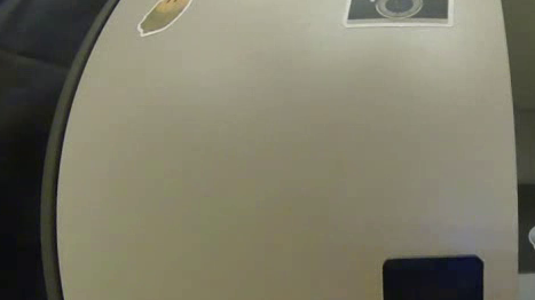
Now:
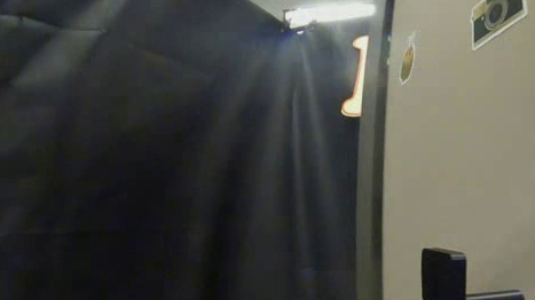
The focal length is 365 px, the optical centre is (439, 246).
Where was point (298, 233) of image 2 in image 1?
hidden
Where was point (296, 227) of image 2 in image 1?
hidden
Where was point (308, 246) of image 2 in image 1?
hidden
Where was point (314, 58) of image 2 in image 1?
hidden
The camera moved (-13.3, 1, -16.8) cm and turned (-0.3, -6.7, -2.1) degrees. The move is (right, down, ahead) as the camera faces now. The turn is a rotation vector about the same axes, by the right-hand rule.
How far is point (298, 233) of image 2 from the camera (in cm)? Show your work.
In image 1: hidden, so can't triangulate
Depth ≈ 80.9 cm
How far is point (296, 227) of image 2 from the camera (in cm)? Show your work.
In image 1: hidden, so can't triangulate
Depth ≈ 80.6 cm
